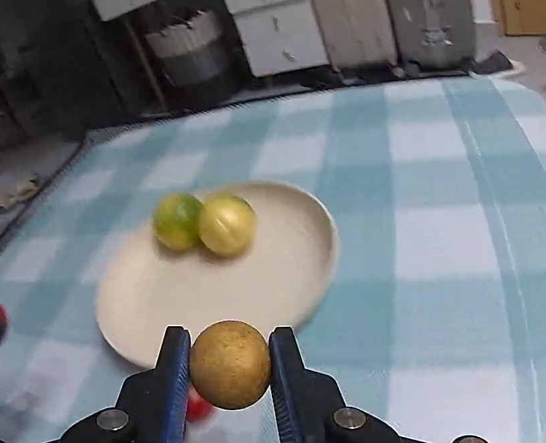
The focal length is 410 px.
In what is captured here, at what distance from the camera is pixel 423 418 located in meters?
0.208

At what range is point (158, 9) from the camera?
2123 millimetres

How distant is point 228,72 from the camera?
2.102m

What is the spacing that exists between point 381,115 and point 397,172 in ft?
0.425

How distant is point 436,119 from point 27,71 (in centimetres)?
258.4

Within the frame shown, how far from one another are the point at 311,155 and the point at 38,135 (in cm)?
279.4

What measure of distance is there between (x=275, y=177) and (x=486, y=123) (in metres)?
0.254

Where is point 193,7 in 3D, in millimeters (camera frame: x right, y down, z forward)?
(-416, -1206, 2049)

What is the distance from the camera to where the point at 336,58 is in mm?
1814

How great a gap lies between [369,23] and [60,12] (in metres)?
1.557

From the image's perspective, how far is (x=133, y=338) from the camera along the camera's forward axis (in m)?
0.302

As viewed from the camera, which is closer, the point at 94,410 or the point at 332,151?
the point at 94,410

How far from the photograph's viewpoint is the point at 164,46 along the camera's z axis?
6.395 feet

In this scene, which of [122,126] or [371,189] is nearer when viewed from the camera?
[371,189]

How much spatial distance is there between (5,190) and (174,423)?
268.8 cm

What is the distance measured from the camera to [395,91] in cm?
53.4

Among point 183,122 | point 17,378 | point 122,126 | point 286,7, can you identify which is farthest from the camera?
point 122,126

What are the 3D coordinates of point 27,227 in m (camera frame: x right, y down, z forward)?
(-0.367, 0.006, 0.539)

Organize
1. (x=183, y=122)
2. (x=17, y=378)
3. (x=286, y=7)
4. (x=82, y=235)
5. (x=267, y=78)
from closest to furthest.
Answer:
1. (x=17, y=378)
2. (x=82, y=235)
3. (x=183, y=122)
4. (x=286, y=7)
5. (x=267, y=78)

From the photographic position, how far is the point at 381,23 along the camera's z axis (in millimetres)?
1630

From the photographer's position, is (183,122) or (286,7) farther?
(286,7)

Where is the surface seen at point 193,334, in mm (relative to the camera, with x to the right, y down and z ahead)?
(-60, 86, 299)

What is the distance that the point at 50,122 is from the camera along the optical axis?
2.441 metres
